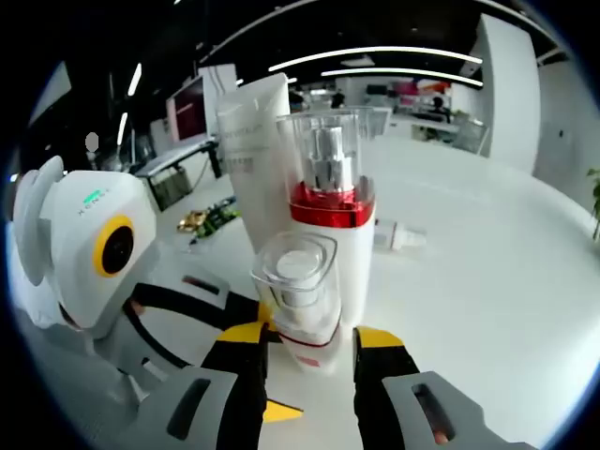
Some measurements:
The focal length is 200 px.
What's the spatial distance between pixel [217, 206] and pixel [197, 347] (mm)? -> about 305 mm
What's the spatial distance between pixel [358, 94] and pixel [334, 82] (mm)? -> about 584 mm
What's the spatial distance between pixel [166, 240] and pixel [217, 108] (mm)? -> about 334 mm
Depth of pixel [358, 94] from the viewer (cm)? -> about 323.2 cm
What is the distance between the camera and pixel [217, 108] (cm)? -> about 9.6 cm
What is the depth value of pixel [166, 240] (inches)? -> about 12.6 in
